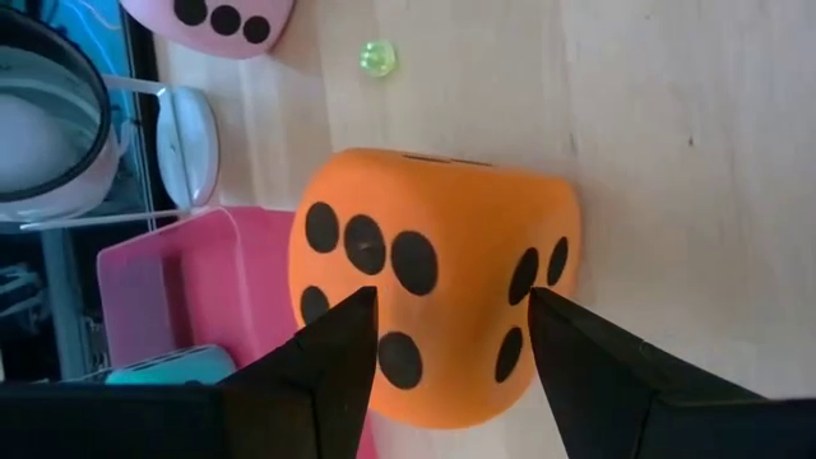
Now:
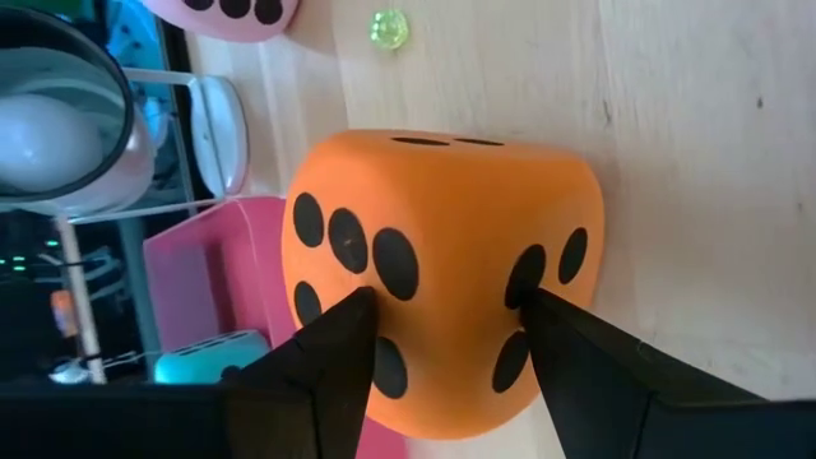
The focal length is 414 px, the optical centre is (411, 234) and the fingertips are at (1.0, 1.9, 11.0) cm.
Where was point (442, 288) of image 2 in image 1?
[456, 285]
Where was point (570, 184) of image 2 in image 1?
[557, 198]
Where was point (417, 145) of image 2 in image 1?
[427, 162]
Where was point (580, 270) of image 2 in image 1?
[563, 274]
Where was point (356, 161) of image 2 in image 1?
[374, 173]
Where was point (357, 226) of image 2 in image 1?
[376, 230]
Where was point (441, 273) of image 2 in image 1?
[455, 272]
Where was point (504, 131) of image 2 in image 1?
[484, 156]
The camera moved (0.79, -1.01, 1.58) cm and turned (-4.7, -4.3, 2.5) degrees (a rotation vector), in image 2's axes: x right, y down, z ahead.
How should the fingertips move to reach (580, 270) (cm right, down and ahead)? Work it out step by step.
In image 1: (563, 274)
Lens distortion: small
Corrected for the turn = (563, 274) rotated by (4.7, 4.3, -2.5) degrees = (600, 233)
Shift in y = 233 - 270 = -37 px
Pixels from centre = 233 - 234 = -1 px
Depth = (focal length * move down - pixels from centre * move ahead) / shift = (414 * (-1.01) - (-1) * 1.58) / (-37) = (-418.14 - (-1.58)) / (-37) = -416.56 / (-37) = 11.3 cm
Right of the camera = (x - centre x) * depth / focal length = (580 - 411) * 11.3 / 414 = 4.6 cm
Down from the camera = (y - centre y) * depth / focal length = (270 - 234) * 11.3 / 414 = 1.0 cm
From the fingertips = (right, down, depth) - fingertips = (4.6, 1.0, 11.3) - (1.0, 1.9, 11.0) = (3.6, -0.9, 0.3) cm
Between the fingers? maybe
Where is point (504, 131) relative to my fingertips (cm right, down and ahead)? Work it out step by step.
In image 1: (484, 156)
Lens distortion: small
Corrected for the turn = (484, 156) rotated by (4.7, 4.3, -2.5) degrees = (514, 115)
Shift in y = 115 - 131 = -16 px
Pixels from centre = 115 - 234 = -119 px
Depth = (focal length * move down - pixels from centre * move ahead) / shift = (414 * (-1.01) - (-119) * 1.58) / (-16) = (-418.14 - (-188.02)) / (-16) = -230.12 / (-16) = 14.4 cm
Right of the camera = (x - centre x) * depth / focal length = (504 - 411) * 14.4 / 414 = 3.2 cm
Down from the camera = (y - centre y) * depth / focal length = (131 - 234) * 14.4 / 414 = -3.6 cm
From the fingertips = (right, down, depth) - fingertips = (3.2, -3.6, 14.4) - (1.0, 1.9, 11.0) = (2.2, -5.5, 3.4) cm
Between the fingers? no
